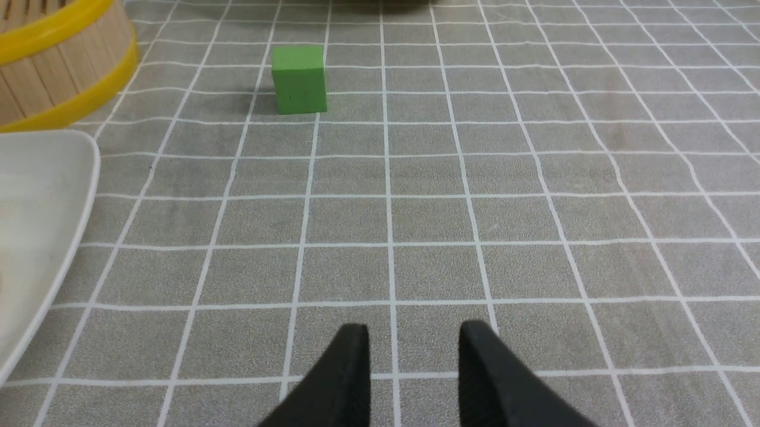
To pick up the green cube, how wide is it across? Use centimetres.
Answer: 3.6 cm.
